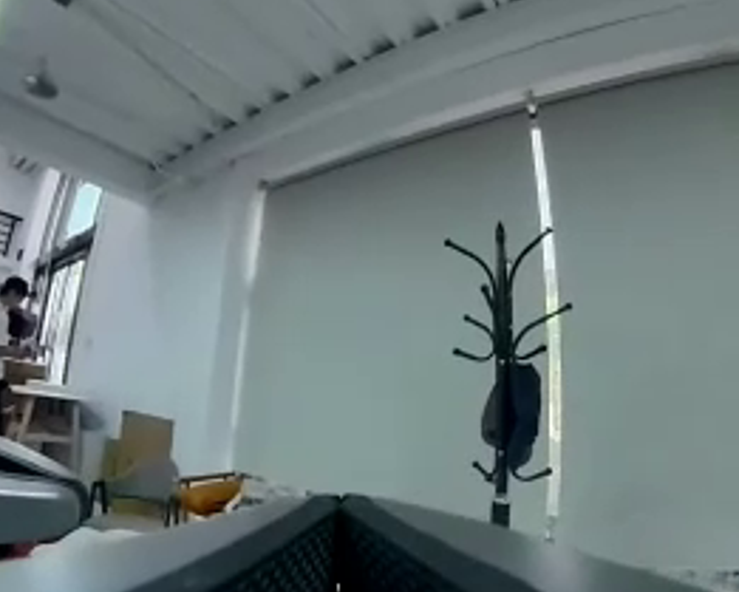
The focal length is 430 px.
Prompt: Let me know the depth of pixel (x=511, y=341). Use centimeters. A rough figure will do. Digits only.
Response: 114

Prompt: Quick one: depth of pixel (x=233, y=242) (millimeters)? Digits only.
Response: 2577

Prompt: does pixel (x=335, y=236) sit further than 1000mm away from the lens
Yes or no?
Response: yes

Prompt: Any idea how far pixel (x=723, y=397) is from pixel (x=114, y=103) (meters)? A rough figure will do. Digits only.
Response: 3.47

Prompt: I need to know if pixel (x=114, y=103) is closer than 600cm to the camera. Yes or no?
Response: yes

